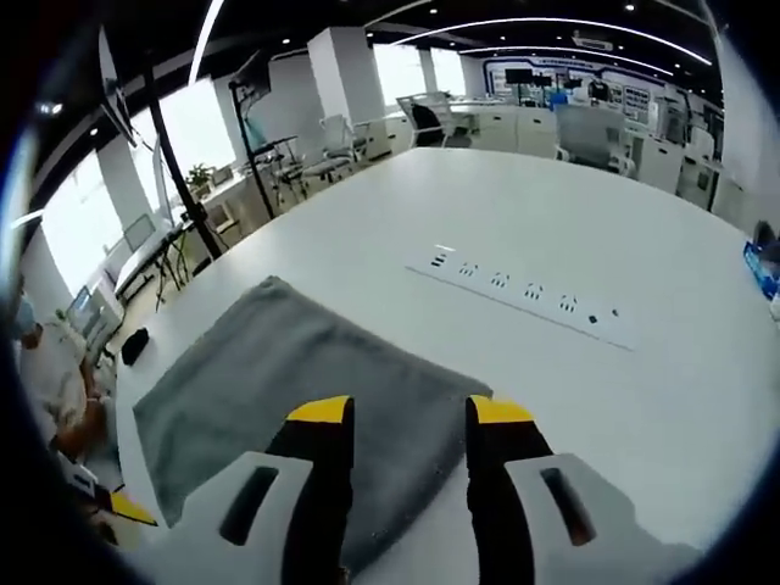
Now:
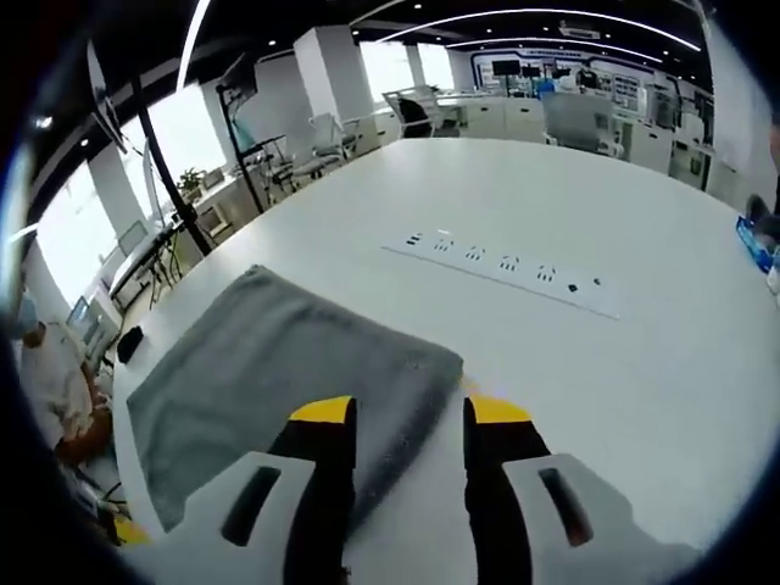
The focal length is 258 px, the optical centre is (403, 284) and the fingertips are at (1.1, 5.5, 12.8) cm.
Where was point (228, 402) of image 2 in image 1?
[245, 421]
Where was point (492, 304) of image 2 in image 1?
[516, 333]
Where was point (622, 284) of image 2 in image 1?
[633, 311]
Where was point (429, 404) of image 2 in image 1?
[455, 437]
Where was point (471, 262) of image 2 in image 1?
[495, 289]
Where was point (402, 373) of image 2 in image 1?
[431, 403]
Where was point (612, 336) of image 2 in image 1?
[625, 367]
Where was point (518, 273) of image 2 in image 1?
[541, 302]
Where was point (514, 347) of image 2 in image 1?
[537, 378]
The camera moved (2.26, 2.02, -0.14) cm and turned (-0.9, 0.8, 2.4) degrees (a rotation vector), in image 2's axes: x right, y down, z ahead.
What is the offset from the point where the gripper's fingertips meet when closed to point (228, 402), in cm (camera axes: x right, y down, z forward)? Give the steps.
In image 1: (245, 421)
Lens distortion: too large to triangulate
Estimated depth ~ 19.5 cm
Right of the camera ~ -17.6 cm
Down from the camera ~ 11.9 cm
From the fingertips = (right, down, depth) - fingertips = (-17.6, 11.9, 19.5) - (1.1, 5.5, 12.8) = (-18.7, 6.4, 6.7) cm
Between the fingers? no
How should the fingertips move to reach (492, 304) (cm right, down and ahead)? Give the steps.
In image 1: (516, 333)
Lens distortion: too large to triangulate
Estimated depth ~ 22.7 cm
Right of the camera ~ 8.2 cm
Down from the camera ~ 1.8 cm
From the fingertips = (right, down, depth) - fingertips = (8.2, 1.8, 22.7) - (1.1, 5.5, 12.8) = (7.1, -3.7, 9.9) cm
Between the fingers? no
